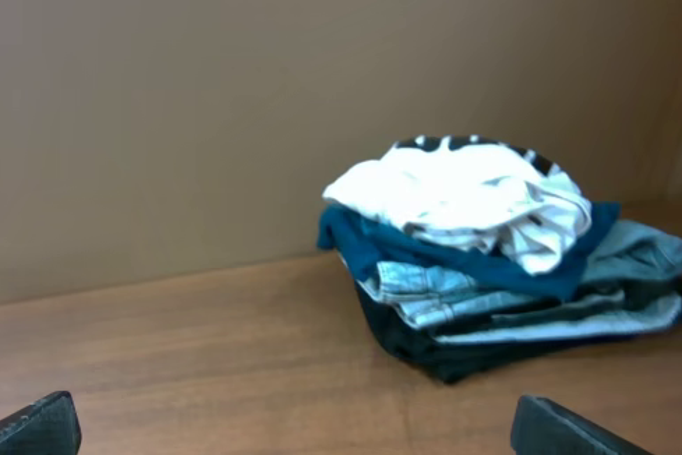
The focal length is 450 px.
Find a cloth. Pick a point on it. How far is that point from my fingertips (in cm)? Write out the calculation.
Where the fingertips would meet: at (304, 416), depth ~ 9.5 cm
Cloth: at (463, 194), depth ~ 39.8 cm
Forward = object depth - fingertip depth = 39.8 - 9.5 = 30.3 cm
Right of the fingertips ~ 14.0 cm
Down from the fingertips ~ -8.3 cm
Straight-line distance = sqrt(forward**2 + right**2 + down**2) = sqrt(30.3**2 + 14.0**2 + (-8.3)**2) = 34.4 cm
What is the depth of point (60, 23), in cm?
49.2
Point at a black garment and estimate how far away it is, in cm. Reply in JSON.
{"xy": [446, 362], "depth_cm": 38.5}
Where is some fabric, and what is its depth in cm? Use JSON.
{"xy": [431, 293], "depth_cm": 40.6}
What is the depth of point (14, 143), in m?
0.552
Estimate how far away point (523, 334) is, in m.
0.383
